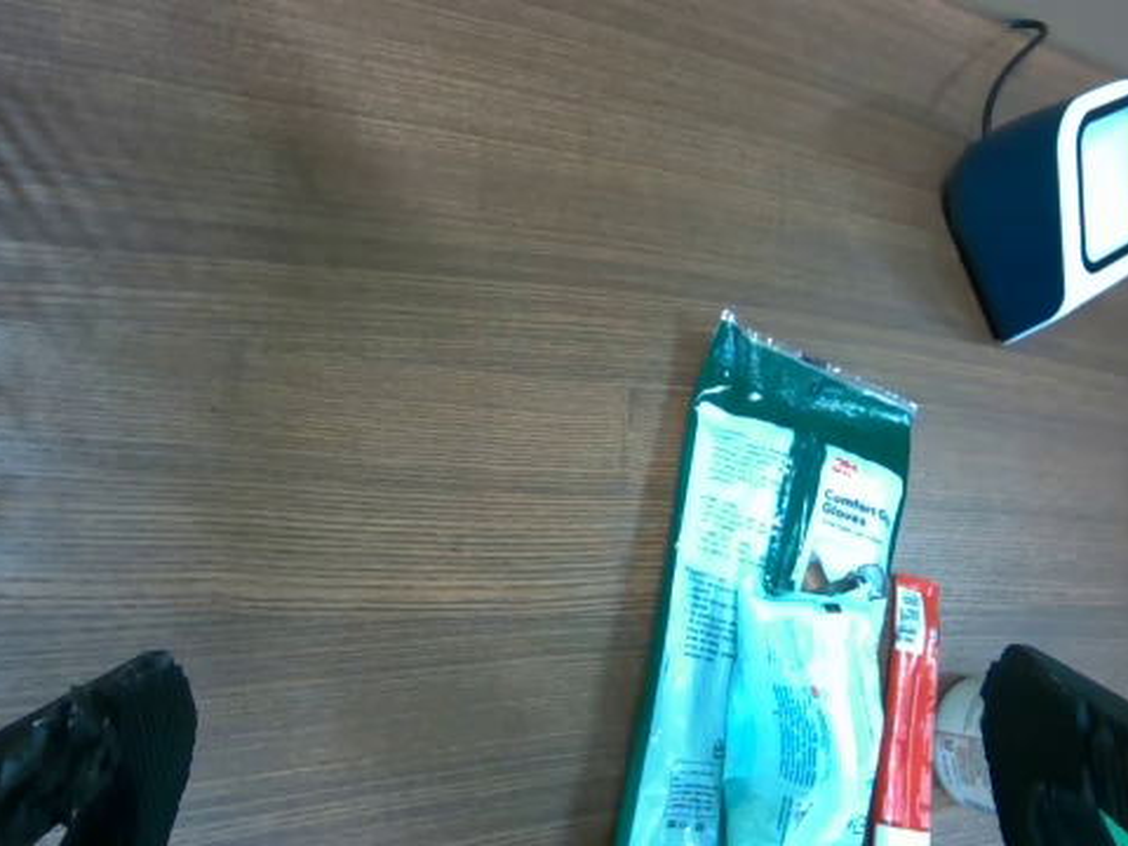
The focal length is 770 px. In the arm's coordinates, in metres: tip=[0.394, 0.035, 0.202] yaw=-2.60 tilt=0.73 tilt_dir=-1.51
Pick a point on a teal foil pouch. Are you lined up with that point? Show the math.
Teal foil pouch: at (800, 433)
Where the gripper would land if lowered straight down: (370, 605)
Offset right in the picture ≈ 0.197 m
Offset up in the picture ≈ 0.081 m
Picture right, in the arm's axes = (cos(yaw), sin(yaw)) = (cos(-2.60), sin(-2.60)) = (-0.857, -0.516)
Picture up, in the arm's axes = (-sin(yaw), cos(yaw)) = (0.516, -0.857)
Move = offset right · picture right + offset up · picture up = 0.197 · (-0.857, -0.516) + 0.081 · (0.516, -0.857) = (-0.127, -0.171) m
Target = tip + move = (0.394, 0.035) + (-0.127, -0.171) = (0.267, -0.136) m
Distance to move = √((-0.127)² + (-0.171)²) = 0.213 m
Lined up (within 0.02 m)? 0.213 ≥ 0.02, so no
